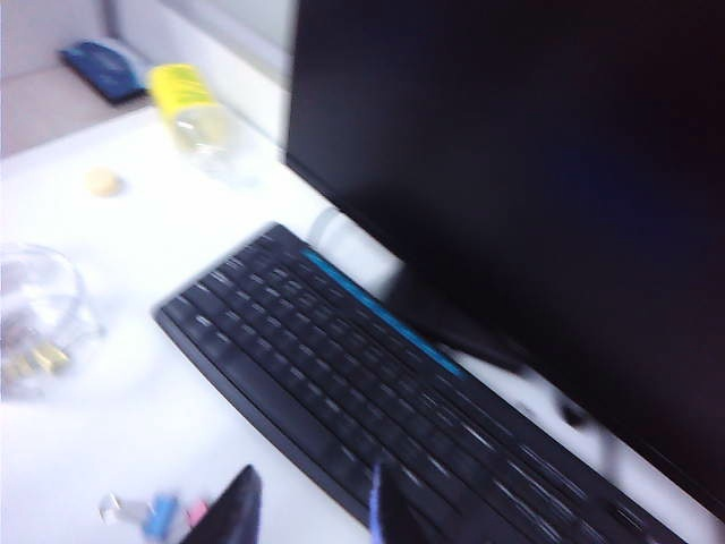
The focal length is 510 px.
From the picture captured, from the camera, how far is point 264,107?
24.32 inches

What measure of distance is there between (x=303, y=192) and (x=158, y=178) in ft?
0.510

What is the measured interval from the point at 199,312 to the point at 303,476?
0.521ft

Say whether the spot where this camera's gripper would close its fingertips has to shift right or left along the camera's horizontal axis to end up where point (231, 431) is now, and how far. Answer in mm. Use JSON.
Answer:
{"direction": "left", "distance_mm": 98}

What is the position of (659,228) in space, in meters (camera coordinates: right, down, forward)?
(0.148, -0.021, 0.264)

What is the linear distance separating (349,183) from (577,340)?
0.212m

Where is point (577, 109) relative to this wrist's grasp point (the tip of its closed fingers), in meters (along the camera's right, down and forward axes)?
(0.114, -0.119, 0.166)

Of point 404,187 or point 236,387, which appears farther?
point 236,387

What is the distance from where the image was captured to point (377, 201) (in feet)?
1.347

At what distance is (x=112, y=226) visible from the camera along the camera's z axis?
1.660 ft

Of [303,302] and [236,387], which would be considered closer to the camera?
[236,387]

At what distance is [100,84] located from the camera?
2.291 ft

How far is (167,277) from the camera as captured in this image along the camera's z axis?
0.480m

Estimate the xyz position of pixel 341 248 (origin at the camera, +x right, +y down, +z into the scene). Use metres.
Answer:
(-0.029, -0.023, 0.543)

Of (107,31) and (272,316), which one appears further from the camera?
(107,31)

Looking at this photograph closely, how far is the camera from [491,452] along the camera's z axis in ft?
1.291

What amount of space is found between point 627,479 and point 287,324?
1.019 ft

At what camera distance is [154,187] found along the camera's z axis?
21.60 inches

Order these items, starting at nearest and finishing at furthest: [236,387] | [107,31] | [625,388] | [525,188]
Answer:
1. [525,188]
2. [625,388]
3. [236,387]
4. [107,31]

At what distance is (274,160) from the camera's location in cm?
61.4

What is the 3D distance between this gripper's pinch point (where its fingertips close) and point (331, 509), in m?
0.313

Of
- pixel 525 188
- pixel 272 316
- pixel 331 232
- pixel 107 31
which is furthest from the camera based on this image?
pixel 107 31

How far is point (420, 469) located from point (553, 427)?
140mm

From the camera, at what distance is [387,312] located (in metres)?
0.456

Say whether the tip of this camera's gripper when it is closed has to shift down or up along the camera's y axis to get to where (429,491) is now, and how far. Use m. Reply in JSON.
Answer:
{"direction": "down", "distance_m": 0.122}

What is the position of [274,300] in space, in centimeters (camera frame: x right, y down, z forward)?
(-8.2, 2.7, 44.9)

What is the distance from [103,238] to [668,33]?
47.6 cm
